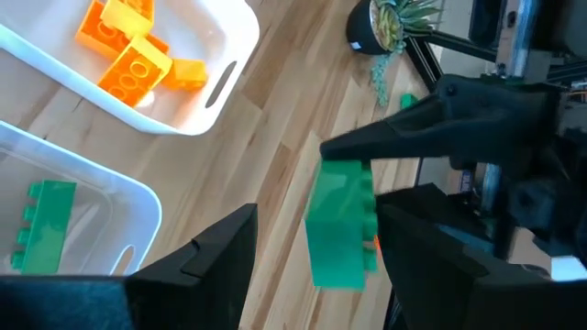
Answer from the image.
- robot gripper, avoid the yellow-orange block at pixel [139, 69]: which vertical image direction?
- Down.
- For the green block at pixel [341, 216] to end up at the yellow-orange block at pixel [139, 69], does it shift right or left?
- Left.
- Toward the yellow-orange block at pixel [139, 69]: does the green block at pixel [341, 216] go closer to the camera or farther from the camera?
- Farther.
